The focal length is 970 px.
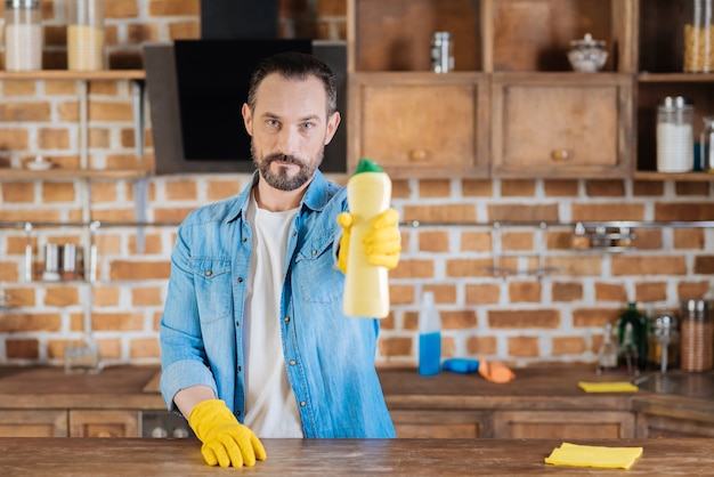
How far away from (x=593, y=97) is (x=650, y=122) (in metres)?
0.35

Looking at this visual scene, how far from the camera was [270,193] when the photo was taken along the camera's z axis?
2.13 metres

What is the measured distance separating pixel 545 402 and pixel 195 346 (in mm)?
1251

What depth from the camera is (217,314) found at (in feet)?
6.80

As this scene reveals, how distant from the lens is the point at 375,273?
167 centimetres

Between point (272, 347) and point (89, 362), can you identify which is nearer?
point (272, 347)

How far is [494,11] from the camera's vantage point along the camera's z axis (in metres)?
3.38

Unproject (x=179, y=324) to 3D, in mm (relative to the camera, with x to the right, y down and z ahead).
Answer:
(-387, 188, 2121)

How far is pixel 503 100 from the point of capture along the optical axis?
3.16 metres

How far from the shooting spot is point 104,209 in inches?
136

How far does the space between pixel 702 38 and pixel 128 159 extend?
6.52 ft

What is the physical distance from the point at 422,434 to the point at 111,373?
1103mm

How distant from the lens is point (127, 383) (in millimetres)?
3127

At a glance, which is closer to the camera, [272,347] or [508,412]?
[272,347]

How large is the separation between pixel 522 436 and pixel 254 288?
1244mm

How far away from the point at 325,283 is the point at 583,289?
5.50 feet

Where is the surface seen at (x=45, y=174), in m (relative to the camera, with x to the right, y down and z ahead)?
(-1.04, -0.22, 3.26)

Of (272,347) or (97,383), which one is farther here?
(97,383)

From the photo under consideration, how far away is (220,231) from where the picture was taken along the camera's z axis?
84.1 inches

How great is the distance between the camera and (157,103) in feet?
10.7

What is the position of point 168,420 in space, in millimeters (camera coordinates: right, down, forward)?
(-569, 549, 2934)
